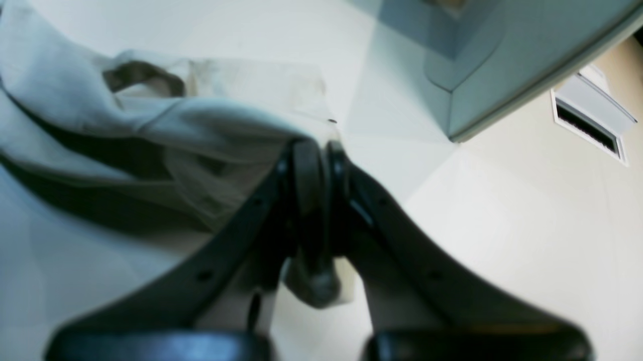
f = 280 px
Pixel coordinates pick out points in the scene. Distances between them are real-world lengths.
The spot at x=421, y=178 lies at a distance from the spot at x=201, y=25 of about 35 centimeters.
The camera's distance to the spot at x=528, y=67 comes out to 31 centimeters.
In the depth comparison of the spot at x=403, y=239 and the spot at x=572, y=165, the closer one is the spot at x=403, y=239.
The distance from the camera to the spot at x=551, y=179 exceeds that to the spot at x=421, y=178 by 10 centimeters.
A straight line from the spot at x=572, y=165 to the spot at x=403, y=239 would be 63 centimeters long.
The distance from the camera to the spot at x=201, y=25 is 35 centimeters.
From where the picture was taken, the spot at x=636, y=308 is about 43 centimeters away.
